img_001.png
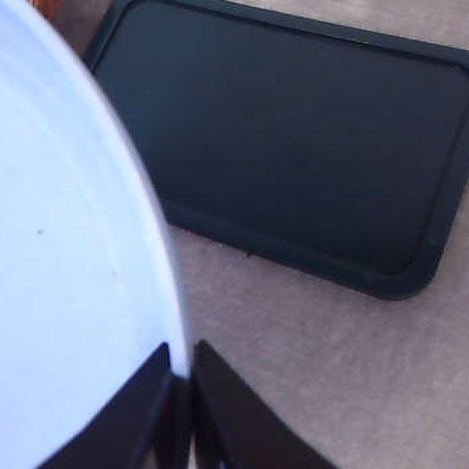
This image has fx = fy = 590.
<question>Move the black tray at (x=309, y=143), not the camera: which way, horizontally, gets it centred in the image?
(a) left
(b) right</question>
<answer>a</answer>
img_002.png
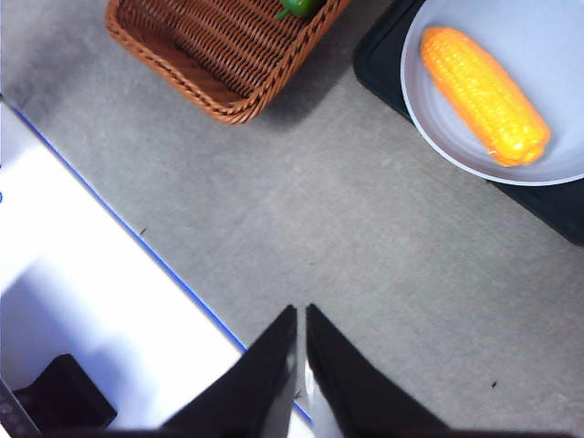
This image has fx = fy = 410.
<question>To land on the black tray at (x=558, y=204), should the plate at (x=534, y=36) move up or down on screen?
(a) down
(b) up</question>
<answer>a</answer>
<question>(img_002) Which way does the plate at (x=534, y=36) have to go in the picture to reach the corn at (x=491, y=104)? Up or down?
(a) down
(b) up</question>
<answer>a</answer>
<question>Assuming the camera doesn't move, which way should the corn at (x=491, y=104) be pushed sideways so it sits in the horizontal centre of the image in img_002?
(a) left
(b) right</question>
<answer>a</answer>
